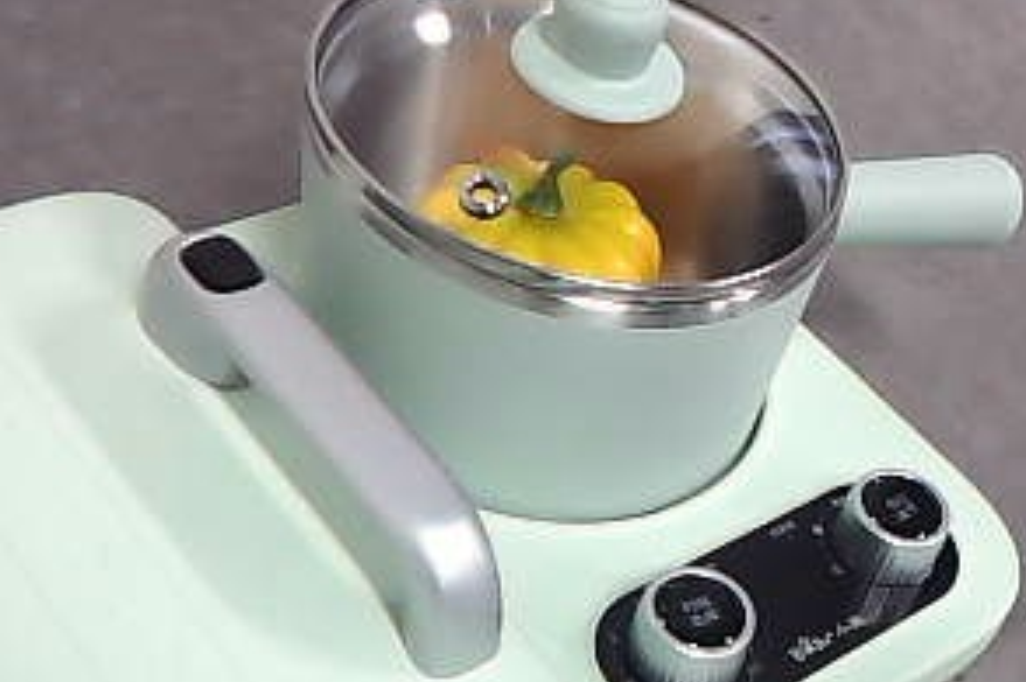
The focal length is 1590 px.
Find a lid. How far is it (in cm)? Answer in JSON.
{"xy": [484, 89], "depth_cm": 47.0}
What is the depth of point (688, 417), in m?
0.456
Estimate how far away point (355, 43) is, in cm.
45.3
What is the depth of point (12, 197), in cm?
58.5
